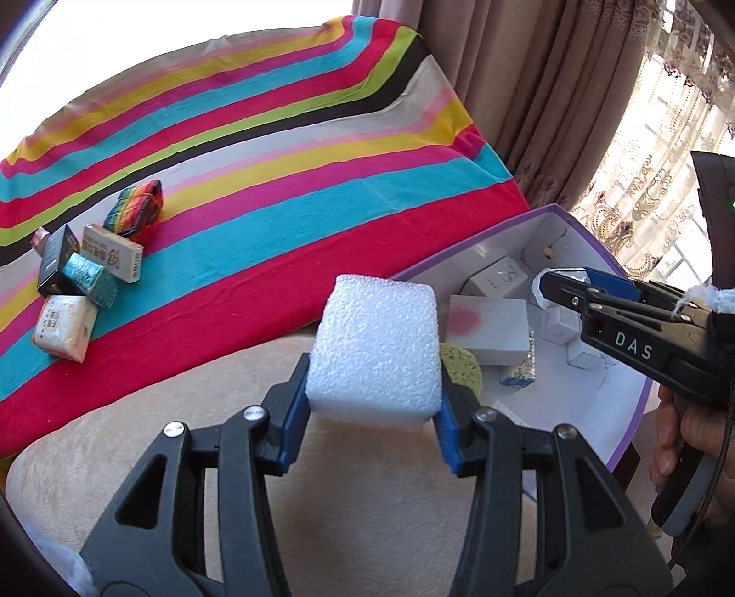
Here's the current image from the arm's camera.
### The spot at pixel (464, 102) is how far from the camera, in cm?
about 54.6 centimeters

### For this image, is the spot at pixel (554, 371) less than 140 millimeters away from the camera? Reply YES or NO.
NO

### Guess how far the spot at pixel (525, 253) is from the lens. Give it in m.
about 0.387 meters

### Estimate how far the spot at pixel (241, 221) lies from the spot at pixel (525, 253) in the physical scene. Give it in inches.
about 15.2 inches

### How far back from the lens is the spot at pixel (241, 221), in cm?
about 23.2 centimeters

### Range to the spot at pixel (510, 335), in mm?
about 258 millimeters

